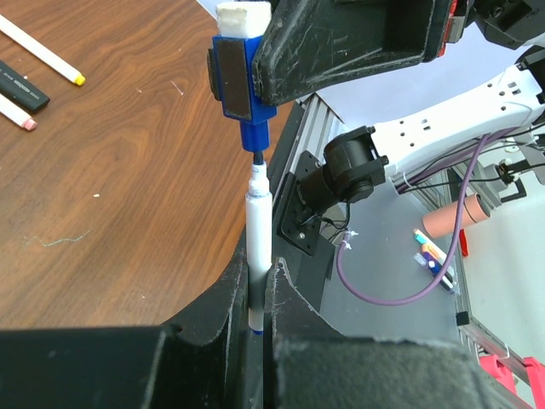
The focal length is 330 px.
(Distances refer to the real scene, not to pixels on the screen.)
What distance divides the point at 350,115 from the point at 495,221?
254.8 cm

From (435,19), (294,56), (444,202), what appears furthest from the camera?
(444,202)

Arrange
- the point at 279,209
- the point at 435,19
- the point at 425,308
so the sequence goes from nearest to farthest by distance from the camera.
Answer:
the point at 435,19, the point at 279,209, the point at 425,308

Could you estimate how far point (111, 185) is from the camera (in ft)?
1.128

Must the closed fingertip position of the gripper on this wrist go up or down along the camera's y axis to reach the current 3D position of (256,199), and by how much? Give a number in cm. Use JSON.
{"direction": "up", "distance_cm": 2.7}

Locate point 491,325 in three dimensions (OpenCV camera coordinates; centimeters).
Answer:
(140.9, 77.6, 216.2)

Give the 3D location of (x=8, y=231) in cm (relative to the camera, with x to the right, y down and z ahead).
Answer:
(-22.1, 2.0, 26.9)

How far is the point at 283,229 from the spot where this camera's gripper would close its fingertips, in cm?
32.5

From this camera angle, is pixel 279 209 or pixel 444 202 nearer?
pixel 279 209

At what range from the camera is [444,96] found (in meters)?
0.667

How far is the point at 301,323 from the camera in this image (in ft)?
0.263

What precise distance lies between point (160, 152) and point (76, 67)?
0.426 feet

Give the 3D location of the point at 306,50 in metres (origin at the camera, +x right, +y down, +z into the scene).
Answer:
(0.008, -0.043, 0.091)

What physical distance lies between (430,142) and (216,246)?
0.294 metres

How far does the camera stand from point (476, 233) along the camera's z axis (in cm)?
276.8

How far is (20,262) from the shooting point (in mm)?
266

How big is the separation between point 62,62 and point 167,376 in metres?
0.419

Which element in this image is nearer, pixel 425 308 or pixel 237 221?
pixel 237 221

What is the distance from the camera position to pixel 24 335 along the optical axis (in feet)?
0.109

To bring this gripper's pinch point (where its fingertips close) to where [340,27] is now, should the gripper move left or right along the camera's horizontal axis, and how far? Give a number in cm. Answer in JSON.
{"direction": "right", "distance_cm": 2.7}

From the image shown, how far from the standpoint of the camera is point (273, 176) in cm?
52.8

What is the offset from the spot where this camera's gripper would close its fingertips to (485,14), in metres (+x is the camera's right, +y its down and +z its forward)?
(0.137, -0.144, 0.055)

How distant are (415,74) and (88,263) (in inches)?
25.56

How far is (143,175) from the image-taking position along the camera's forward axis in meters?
0.374

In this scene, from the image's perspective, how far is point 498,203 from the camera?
4.192ft

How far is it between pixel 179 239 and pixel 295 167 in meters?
0.264

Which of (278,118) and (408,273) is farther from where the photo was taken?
(408,273)
